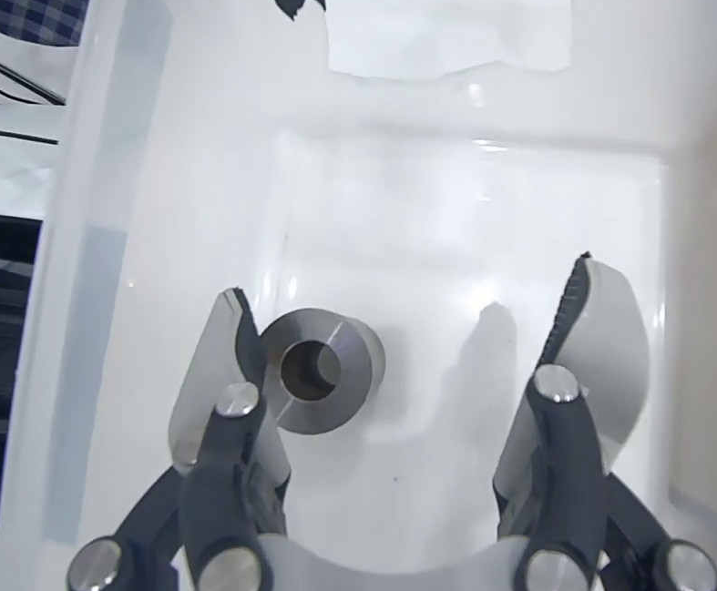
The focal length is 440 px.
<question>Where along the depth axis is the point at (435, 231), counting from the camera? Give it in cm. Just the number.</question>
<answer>18.4</answer>
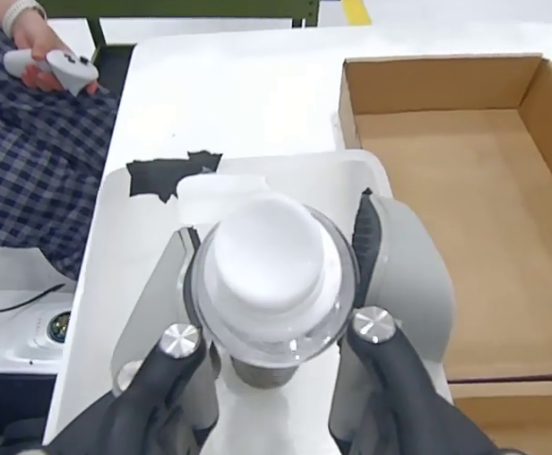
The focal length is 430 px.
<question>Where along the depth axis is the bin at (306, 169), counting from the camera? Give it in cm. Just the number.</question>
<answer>31.1</answer>
